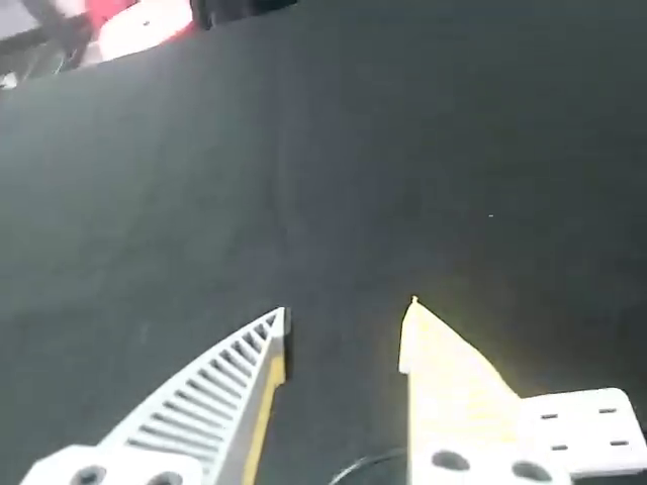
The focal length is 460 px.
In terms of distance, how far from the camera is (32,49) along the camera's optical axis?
6.757ft

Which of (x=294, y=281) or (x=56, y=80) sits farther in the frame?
(x=56, y=80)

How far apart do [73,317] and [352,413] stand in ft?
0.694

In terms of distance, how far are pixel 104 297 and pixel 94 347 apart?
37 millimetres

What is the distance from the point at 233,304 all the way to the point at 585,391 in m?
0.199

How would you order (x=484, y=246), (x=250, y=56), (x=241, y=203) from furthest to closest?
(x=250, y=56) > (x=241, y=203) > (x=484, y=246)

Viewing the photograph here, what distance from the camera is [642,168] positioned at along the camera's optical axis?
0.892ft

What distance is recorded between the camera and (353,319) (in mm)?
266

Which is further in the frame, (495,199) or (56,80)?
(56,80)

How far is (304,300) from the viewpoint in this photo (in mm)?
281

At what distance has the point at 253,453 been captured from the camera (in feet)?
0.306

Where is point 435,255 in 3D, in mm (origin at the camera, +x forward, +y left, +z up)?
(276, -68, -8)

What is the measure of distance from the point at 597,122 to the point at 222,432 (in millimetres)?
313

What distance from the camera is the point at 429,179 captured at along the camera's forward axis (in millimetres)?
308

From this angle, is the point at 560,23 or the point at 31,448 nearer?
the point at 31,448

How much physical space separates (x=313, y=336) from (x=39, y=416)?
180 mm

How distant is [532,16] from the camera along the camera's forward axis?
37.7 centimetres

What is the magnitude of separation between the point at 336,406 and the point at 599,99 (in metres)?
0.265

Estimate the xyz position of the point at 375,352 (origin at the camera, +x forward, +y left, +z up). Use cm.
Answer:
(25.2, -3.0, -6.1)

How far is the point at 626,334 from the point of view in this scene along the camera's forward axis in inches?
8.80

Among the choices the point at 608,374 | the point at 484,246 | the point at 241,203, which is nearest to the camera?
the point at 608,374

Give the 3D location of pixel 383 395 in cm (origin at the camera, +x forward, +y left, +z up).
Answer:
(23.7, -3.2, -8.0)

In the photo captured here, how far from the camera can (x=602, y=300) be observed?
0.236 meters
